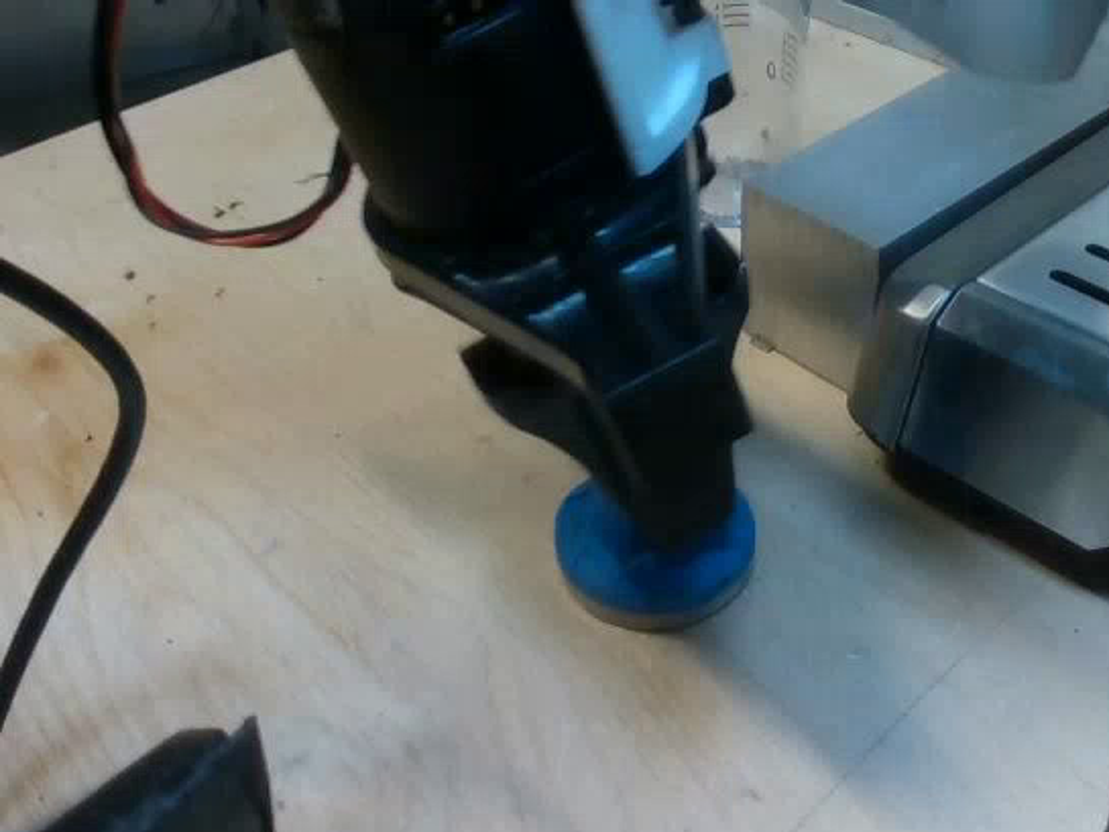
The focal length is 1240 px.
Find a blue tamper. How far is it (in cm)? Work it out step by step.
Position in the image: (656, 570)
Endpoints: (556, 551), (751, 563)
Size in pixels = √((751 - 556)² + (563 - 551)²) = 195 px
Real size ≈ 4.8 cm
Distance from the camera = focal length × real size / size in pixels = 1240 × 4.8 / 195 = 30.5 cm
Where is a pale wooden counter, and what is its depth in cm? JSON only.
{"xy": [306, 529], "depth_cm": 33.0}
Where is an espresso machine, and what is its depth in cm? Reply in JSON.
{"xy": [1059, 328], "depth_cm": 28.8}
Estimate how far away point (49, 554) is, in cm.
32.6
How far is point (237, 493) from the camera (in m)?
0.341
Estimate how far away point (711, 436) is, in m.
0.264
